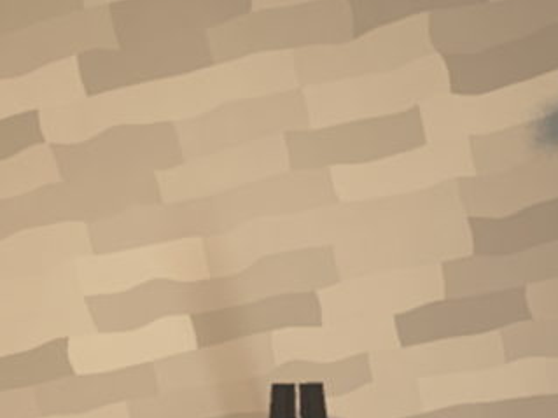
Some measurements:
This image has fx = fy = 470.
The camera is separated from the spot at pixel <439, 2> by 283 millimetres.
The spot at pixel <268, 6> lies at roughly 290 millimetres from the camera.
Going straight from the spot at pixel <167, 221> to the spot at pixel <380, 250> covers 140 millimetres.
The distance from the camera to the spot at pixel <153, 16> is 295 millimetres.
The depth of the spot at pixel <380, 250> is 306 millimetres.
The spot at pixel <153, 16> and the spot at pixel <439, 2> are 175 millimetres apart.
